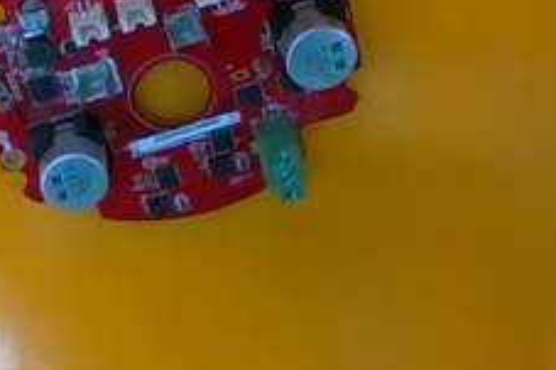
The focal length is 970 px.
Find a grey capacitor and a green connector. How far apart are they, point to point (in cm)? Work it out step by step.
Grey capacitor: pixel (314, 52), depth ≈ 21.3 cm
Green connector: pixel (278, 145), depth ≈ 23.2 cm
Gap across the image ≈ 2.3 cm
Depth gap = 23.2 - 21.3 = 1.9 cm
Distance = √(gap across the image² + depth gap²) = √(2.3² + 1.9²) = 3.0 cm
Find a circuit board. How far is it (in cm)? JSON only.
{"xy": [86, 3], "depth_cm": 21.9}
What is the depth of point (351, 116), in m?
0.245
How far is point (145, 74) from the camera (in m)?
0.235
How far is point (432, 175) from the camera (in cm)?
25.2
